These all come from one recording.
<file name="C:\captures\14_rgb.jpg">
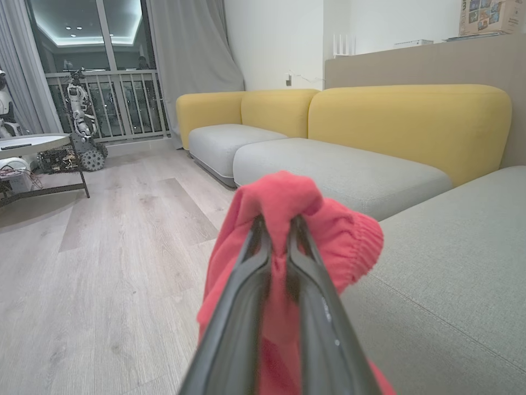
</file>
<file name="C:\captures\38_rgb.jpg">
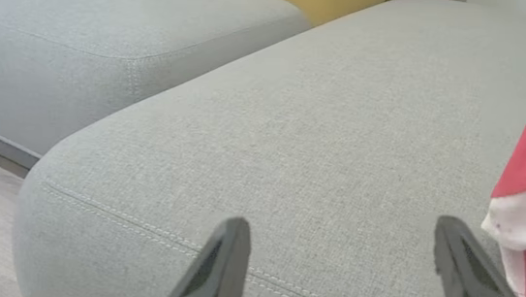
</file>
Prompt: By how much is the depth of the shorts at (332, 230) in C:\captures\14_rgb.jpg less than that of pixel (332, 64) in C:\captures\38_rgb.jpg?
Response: 0.569 m.

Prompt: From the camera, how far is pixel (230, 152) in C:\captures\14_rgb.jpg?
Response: 1.894 m.

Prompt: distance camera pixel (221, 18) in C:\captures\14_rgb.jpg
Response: 3.472 m.

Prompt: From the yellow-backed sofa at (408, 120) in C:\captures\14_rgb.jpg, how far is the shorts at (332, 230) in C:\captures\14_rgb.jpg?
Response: 1.382 m.

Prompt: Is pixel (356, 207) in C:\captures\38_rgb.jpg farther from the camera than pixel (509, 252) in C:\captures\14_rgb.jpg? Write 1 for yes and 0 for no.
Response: 0

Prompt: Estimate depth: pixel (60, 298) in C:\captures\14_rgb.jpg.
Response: 1.069 m.

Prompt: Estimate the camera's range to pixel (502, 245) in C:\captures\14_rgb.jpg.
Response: 0.502 m.

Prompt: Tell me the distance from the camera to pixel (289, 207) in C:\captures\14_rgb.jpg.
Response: 0.097 m.

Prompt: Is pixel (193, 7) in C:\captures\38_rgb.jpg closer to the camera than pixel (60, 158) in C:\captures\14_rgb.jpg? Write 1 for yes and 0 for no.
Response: 1

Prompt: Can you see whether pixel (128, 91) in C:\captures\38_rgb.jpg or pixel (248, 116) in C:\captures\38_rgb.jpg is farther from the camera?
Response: Pixel (128, 91) in C:\captures\38_rgb.jpg.

